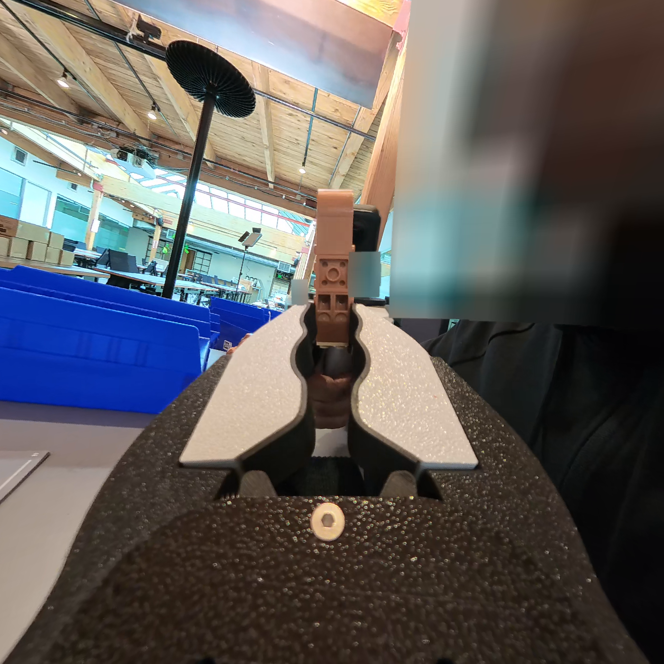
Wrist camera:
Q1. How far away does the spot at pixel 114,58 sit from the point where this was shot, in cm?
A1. approx. 358.3 cm

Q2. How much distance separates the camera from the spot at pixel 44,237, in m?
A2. approx. 2.230 m

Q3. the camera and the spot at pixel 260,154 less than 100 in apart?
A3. no

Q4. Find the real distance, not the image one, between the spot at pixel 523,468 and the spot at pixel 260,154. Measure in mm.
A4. approx. 5841 mm

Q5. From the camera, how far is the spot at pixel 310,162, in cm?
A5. approx. 476.3 cm

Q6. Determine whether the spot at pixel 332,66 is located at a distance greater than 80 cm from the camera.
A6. yes

